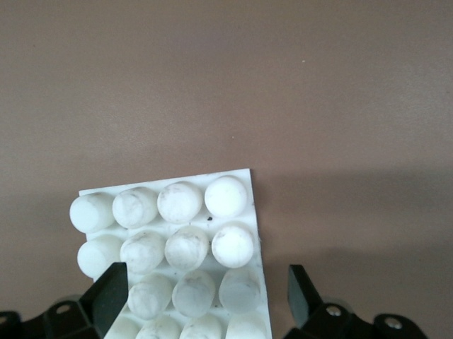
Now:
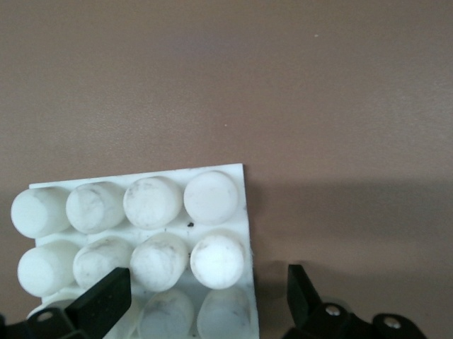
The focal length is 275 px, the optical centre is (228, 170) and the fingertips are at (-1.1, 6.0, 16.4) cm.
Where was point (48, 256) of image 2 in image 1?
[100, 247]
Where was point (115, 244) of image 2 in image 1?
[151, 236]
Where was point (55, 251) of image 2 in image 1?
[105, 242]
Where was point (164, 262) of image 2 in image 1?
[191, 249]
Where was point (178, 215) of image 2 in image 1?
[200, 212]
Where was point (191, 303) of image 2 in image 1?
[213, 279]
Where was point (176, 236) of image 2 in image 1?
[199, 228]
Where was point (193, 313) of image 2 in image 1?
[215, 288]
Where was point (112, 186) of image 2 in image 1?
[147, 191]
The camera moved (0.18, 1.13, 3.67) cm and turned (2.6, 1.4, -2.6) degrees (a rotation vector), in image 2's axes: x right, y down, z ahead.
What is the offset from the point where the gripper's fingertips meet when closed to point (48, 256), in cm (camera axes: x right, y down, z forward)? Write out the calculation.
In image 1: (100, 247)
Lens distortion: small
Without the rotation = (100, 247) rotated by (-2.6, -1.4, 2.6) degrees = (86, 255)
Parallax in x = 86 − 48 = 38 px
Pixels from centre = 86 − 228 = -142 px
Depth = (focal length × move right − pixels from centre × move ahead) ÷ parallax = (275 × 0.18 − (-142) × 3.67) ÷ 38 = (49.5 − (-521.14)) ÷ 38 = 570.64 ÷ 38 = 15.0 cm
Right of the camera = (x − centre x) × depth ÷ focal length = (48 − 228) × 15.0 ÷ 275 = -9.8 cm
Down from the camera = (y − centre y) × depth ÷ focal length = (256 − 170) × 15.0 ÷ 275 = 4.7 cm
Offset = (right, down, depth) − fingertips = (-9.8, 4.7, 15.0) − (-1.1, 6.0, 16.4) = (-8.7, -1.3, -1.4) cm
Between the fingers? no
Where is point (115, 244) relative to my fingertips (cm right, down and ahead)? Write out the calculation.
In image 1: (151, 236)
Lens distortion: small
Without the rotation = (151, 236) rotated by (-2.6, -1.4, 2.6) degrees = (139, 246)
Parallax in x = 139 − 115 = 24 px
Pixels from centre = 139 − 228 = -89 px
Depth = (focal length × move right − pixels from centre × move ahead) ÷ parallax = (275 × 0.18 − (-89) × 3.67) ÷ 24 = (49.5 − (-326.63)) ÷ 24 = 376.13 ÷ 24 = 15.7 cm
Right of the camera = (x − centre x) × depth ÷ focal length = (115 − 228) × 15.7 ÷ 275 = -6.5 cm
Down from the camera = (y − centre y) × depth ÷ focal length = (244 − 170) × 15.7 ÷ 275 = 4.2 cm
Offset = (right, down, depth) − fingertips = (-6.5, 4.2, 15.7) − (-1.1, 6.0, 16.4) = (-5.4, -1.8, -0.7) cm
Between the fingers? no
